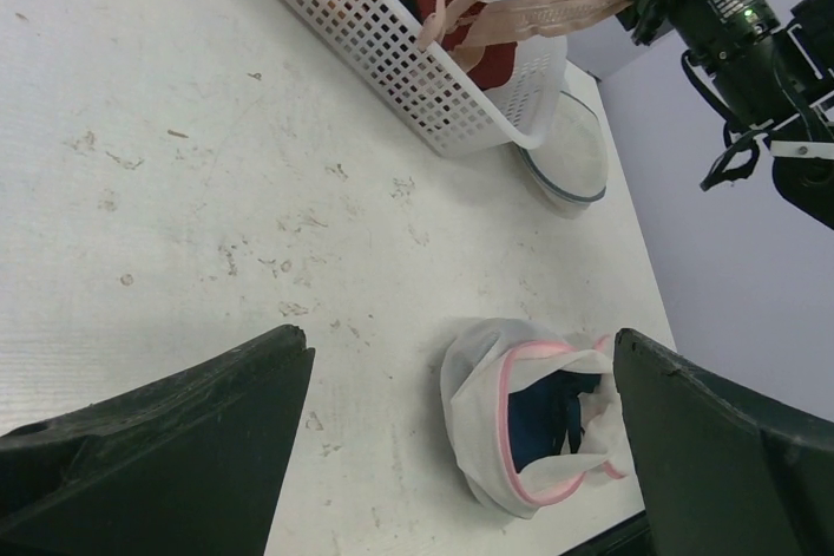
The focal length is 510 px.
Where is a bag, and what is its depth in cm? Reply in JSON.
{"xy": [529, 391], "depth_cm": 42.9}
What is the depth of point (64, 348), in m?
0.260
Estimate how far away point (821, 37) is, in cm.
33.2
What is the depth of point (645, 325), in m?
0.751
